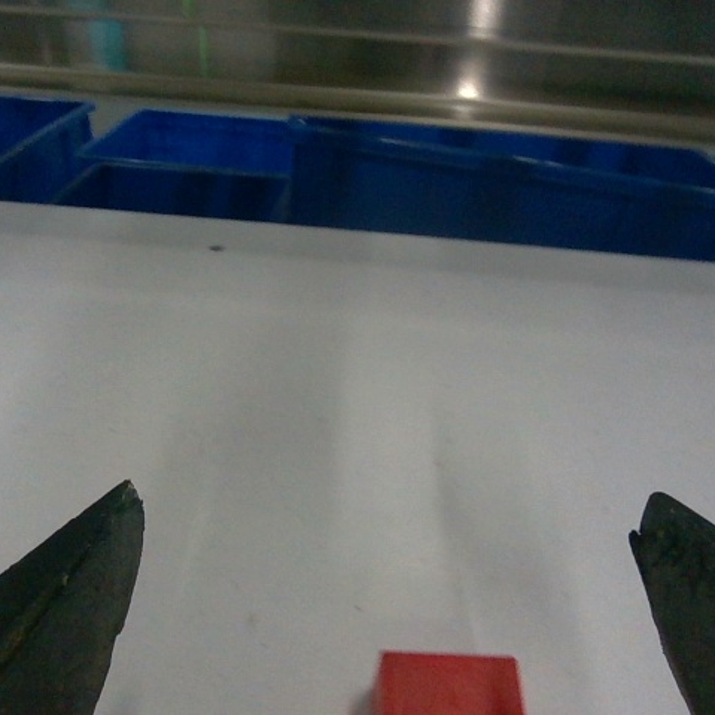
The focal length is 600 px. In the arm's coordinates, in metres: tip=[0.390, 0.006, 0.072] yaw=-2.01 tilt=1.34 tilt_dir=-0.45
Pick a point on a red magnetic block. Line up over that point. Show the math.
Red magnetic block: at (447, 682)
Going straight down, the gripper lands at: (369, 655)
Gap right in the image ≈ 0.018 m
Gap up in the image ≈ -0.007 m
Image right, in the arm's axes = (cos(yaw), sin(yaw)) = (cos(-2.01), sin(-2.01)) = (-0.425, -0.905)
Image up, in the arm's axes = (-sin(yaw), cos(yaw)) = (0.905, -0.425)
Move = gap right · image right + gap up · image up = 0.018 · (-0.425, -0.905) + (-0.007) · (0.905, -0.425) = (-0.014, -0.013) m
Target = tip + move = (0.390, 0.006) + (-0.014, -0.013) = (0.376, -0.007) m
Length of the move = √((-0.014)² + (-0.013)²) = 0.019 m
Lined up to begin with (within 0.02 m)? 0.019 < 0.02, so yes
